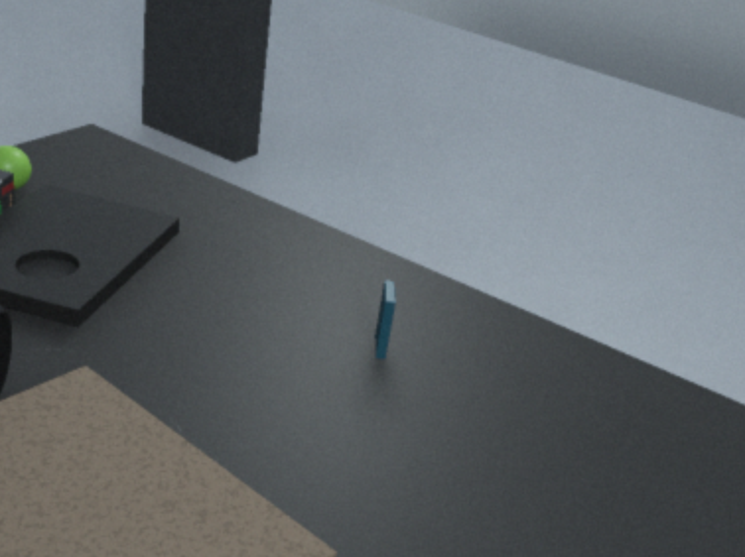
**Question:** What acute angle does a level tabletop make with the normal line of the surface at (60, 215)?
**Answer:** 90°

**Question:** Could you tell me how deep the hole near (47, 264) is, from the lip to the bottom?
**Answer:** 0.8 cm

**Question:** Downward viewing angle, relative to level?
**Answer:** 29°

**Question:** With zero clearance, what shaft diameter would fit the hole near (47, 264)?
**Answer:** 4.6 cm

